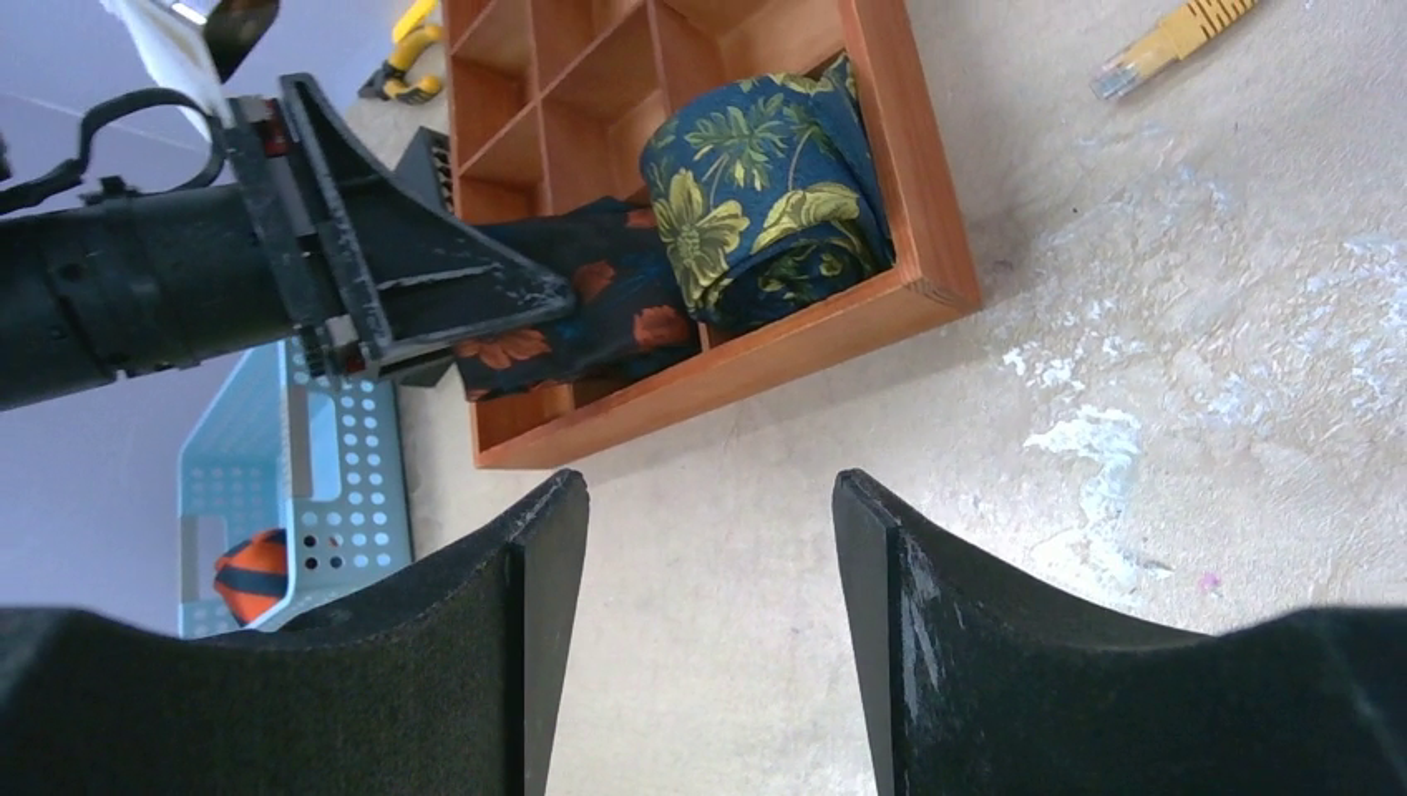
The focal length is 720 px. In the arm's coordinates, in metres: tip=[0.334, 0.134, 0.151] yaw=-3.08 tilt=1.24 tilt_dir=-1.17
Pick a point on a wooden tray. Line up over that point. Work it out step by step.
Wooden tray: at (573, 70)
Spot straight below the gripper: (985, 511)
Gap right in the image ≈ -0.155 m
Gap up in the image ≈ 0.214 m
Image right, in the arm's axes = (cos(yaw), sin(yaw)) = (cos(-3.08), sin(-3.08)) = (-0.998, -0.062)
Image up, in the arm's axes = (-sin(yaw), cos(yaw)) = (0.062, -0.998)
Move = gap right × image right + gap up × image up = -0.155 × (-0.998, -0.062) + 0.214 × (0.062, -0.998) = (0.168, -0.204) m
Target = tip + move = (0.334, 0.134) + (0.168, -0.204) = (0.502, -0.070) m
Distance to move = √(0.168² + (-0.204)²) = 0.264 m
Lined up before the move (within 0.02 m)? 0.264 ≥ 0.02, so no
